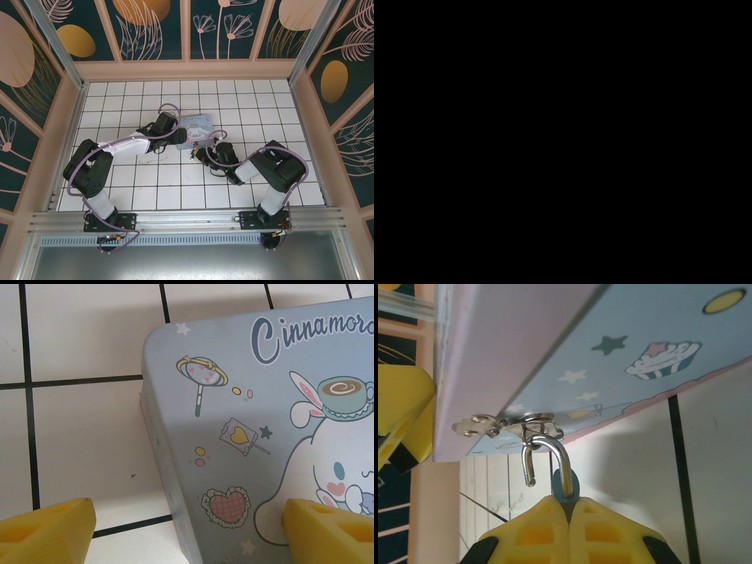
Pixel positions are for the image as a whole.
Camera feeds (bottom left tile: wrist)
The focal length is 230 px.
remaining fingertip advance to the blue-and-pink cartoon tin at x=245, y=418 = 14 millimeters
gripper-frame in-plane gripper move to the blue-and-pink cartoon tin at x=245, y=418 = 22 millimeters to the right, 34 millimeters up
